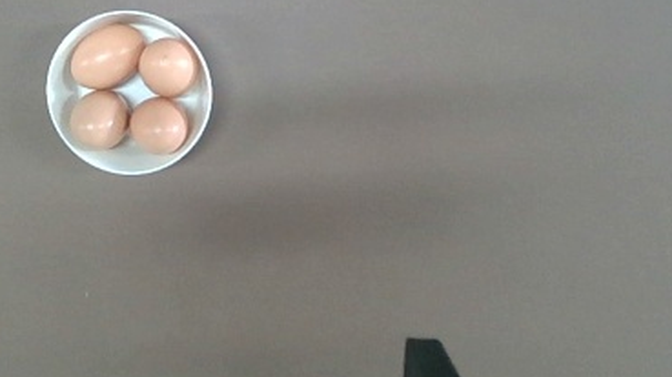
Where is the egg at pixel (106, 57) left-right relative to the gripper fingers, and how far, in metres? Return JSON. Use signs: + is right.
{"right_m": -0.089}
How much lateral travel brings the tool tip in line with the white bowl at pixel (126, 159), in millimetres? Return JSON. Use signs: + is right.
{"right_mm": -77}
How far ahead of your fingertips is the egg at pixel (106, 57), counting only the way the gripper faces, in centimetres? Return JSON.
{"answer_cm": 35.2}
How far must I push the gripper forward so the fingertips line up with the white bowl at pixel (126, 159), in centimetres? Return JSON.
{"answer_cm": 35.5}
